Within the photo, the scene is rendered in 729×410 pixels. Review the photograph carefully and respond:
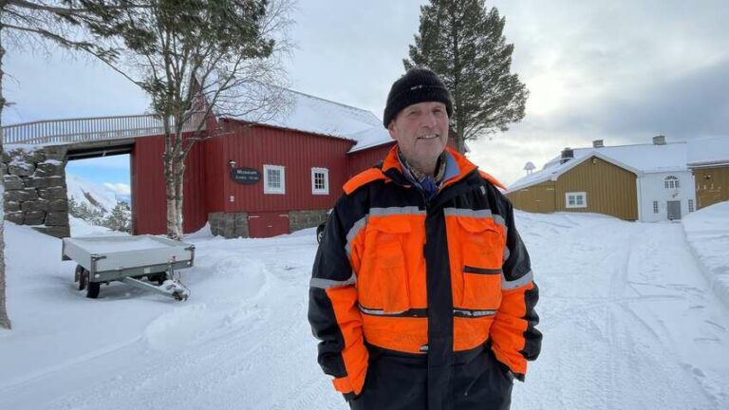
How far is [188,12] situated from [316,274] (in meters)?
4.75

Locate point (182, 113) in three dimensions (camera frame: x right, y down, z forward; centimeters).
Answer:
(-501, -252, 988)

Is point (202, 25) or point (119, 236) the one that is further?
point (119, 236)

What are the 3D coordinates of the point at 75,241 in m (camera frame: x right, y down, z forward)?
(-5.46, 0.69, 6.77)

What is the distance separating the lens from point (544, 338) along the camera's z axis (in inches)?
157

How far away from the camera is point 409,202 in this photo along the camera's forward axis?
164cm

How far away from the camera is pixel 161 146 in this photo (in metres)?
15.6

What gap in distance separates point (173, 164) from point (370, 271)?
1062 cm

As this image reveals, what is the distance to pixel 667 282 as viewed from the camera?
249 inches

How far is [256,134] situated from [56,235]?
27.5 ft

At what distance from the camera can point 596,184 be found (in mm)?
25766

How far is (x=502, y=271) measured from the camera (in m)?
1.78

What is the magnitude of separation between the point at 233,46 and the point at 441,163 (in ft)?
31.6

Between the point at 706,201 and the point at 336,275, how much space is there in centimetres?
3413

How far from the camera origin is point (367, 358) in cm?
159

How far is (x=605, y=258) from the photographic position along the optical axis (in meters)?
8.80

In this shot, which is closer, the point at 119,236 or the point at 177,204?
the point at 119,236

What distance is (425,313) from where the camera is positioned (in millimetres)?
1517

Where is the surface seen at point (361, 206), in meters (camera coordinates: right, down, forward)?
(-0.02, 0.01, 1.65)

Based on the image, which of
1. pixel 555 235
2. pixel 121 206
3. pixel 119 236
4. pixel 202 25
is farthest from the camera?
pixel 121 206

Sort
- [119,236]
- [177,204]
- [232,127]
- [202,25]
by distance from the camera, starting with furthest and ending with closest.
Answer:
[232,127]
[177,204]
[119,236]
[202,25]

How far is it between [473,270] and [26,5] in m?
6.03
